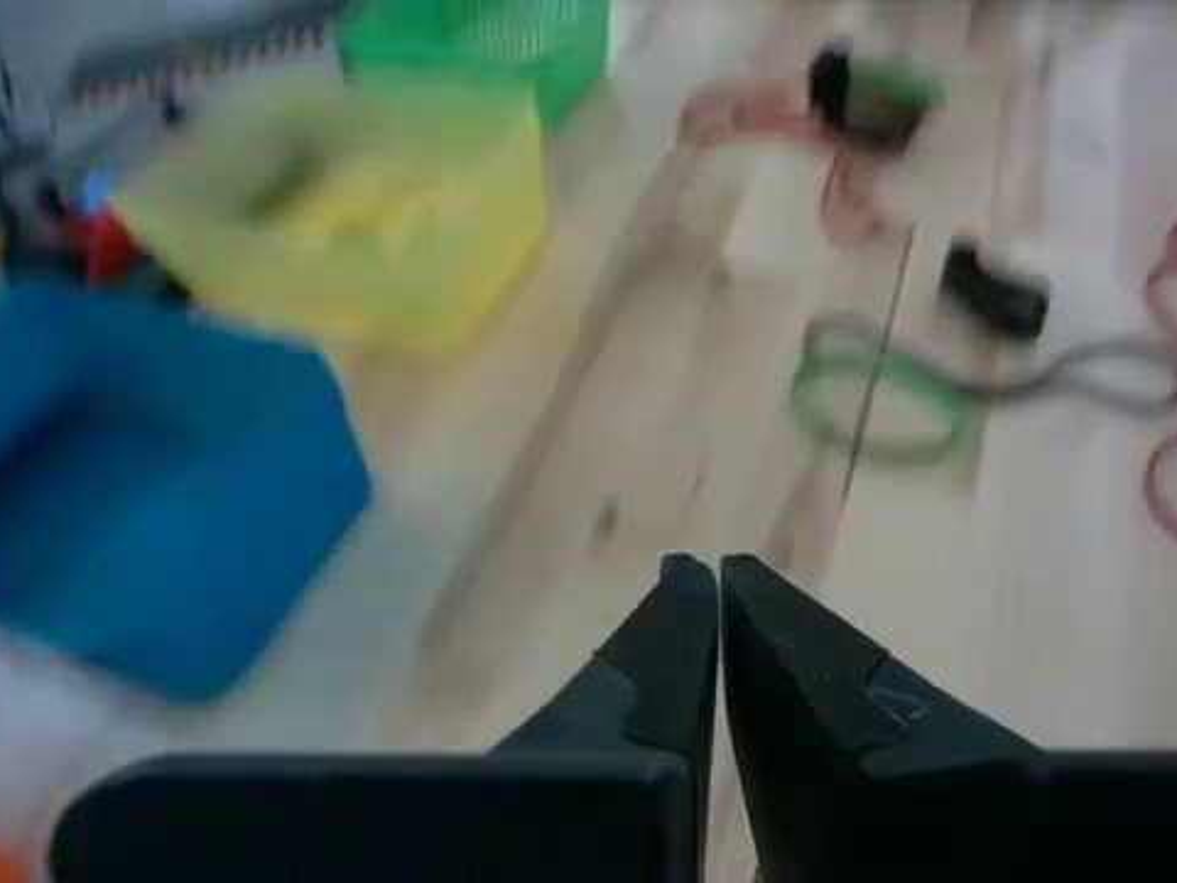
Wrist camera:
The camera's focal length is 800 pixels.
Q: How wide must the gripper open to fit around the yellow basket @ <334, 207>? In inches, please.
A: About 8 inches.
